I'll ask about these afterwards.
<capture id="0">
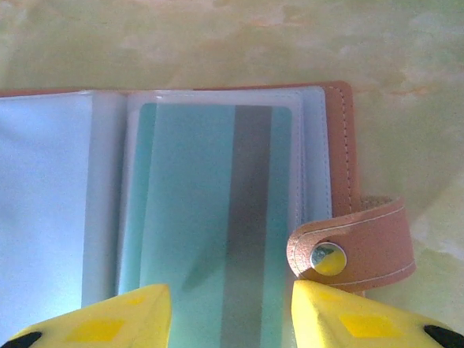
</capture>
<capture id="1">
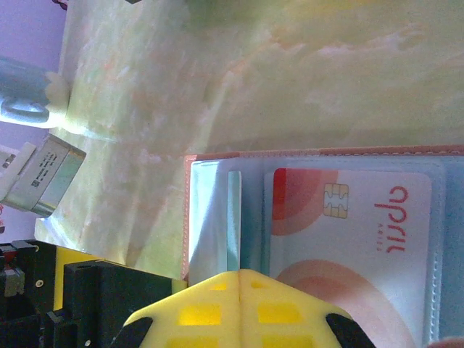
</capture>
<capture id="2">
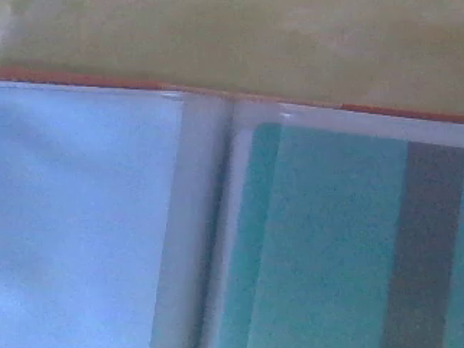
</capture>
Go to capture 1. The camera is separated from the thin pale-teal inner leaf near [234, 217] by 12.9 centimetres.
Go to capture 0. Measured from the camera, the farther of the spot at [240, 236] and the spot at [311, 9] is the spot at [311, 9].
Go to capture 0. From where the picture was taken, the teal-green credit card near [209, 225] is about 9.9 centimetres away.
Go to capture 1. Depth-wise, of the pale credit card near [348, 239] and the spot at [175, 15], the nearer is the pale credit card near [348, 239].
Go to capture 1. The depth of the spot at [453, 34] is 9.5 centimetres.
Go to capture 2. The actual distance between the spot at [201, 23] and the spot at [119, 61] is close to 2.3 centimetres.
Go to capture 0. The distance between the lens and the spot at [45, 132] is 11.1 centimetres.
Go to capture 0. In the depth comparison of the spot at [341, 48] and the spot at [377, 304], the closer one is the spot at [377, 304].
